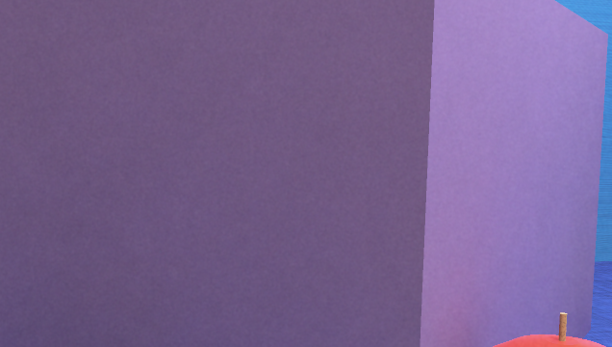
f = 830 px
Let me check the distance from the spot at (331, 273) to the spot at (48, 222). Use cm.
about 14.3 cm
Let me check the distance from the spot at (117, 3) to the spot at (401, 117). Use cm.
about 13.7 cm
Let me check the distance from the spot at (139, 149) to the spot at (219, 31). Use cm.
about 6.2 cm
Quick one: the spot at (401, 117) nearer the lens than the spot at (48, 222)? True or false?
true
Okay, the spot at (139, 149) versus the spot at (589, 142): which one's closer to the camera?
the spot at (139, 149)
